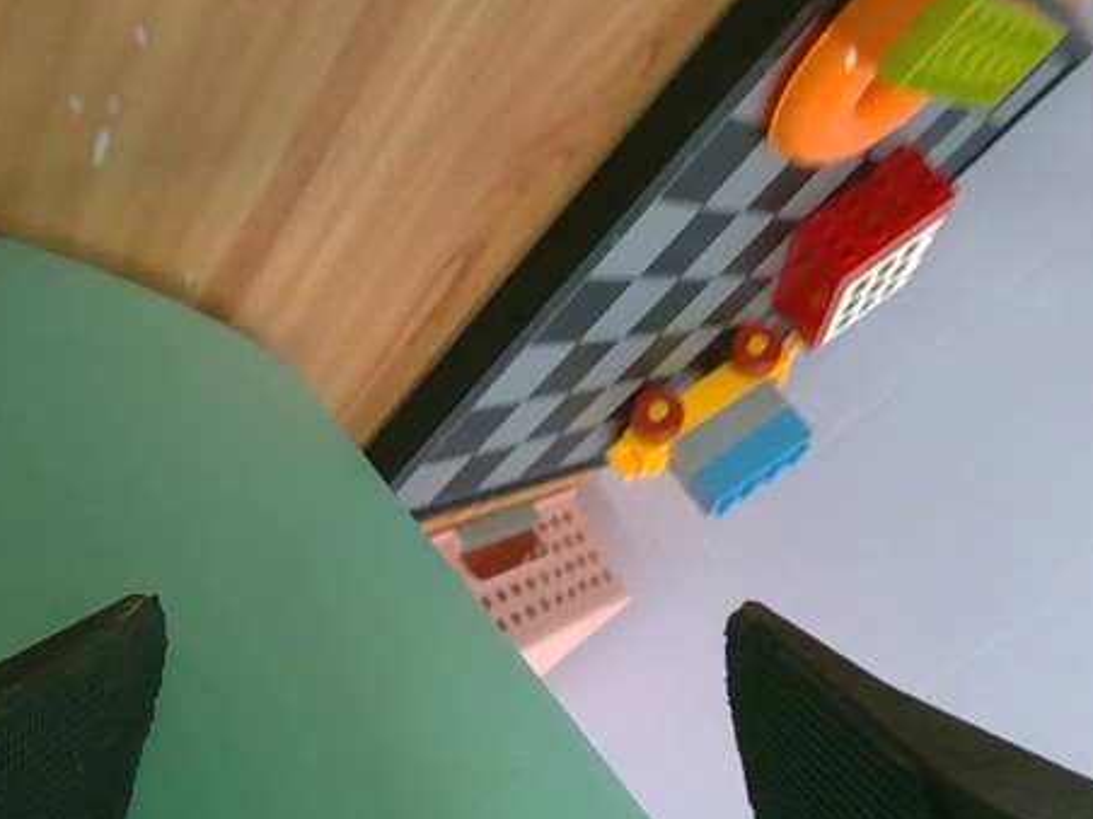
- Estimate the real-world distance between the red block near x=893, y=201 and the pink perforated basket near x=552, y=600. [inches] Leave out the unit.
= 12.1
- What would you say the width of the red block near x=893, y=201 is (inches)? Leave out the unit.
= 1.4
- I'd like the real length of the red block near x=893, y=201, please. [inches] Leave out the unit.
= 3.8
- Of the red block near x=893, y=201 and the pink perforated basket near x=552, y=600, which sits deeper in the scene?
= pink perforated basket
